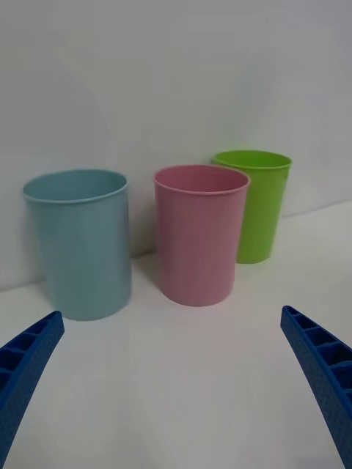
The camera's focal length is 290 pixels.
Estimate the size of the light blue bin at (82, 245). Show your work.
Physical size ≈ 26.8 cm
Edge pixels: (74, 170), (82, 320)
Apparent size = sqrt((82 - 74)^2 + (320 - 170)^2) = 150 px
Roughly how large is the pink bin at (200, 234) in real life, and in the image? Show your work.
Physical size ≈ 26.9 cm
Edge pixels: (201, 165), (201, 306)
Apparent size = 306 - 165 = 141 px
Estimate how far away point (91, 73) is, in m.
0.479
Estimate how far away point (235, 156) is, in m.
0.672
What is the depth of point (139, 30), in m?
0.483
